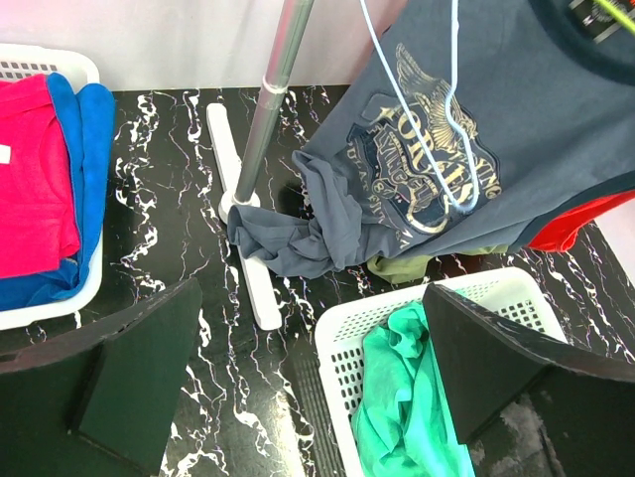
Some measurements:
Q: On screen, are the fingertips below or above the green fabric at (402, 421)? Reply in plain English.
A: In the shot, the fingertips are above the green fabric at (402, 421).
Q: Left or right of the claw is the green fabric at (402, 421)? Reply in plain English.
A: For alignment with the green fabric at (402, 421), the direction of travel is right.
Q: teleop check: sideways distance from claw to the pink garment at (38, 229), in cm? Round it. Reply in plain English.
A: For the fingers to line up with the pink garment at (38, 229), the hand should shift 29cm left.
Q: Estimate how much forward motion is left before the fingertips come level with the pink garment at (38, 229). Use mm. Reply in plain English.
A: The axial distance from the jaws to the pink garment at (38, 229) is 180mm.
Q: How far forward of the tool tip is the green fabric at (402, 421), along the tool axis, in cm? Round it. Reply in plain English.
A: Counting only the direction the gripper points, the green fabric at (402, 421) is ahead of the jaw tips by 6cm.
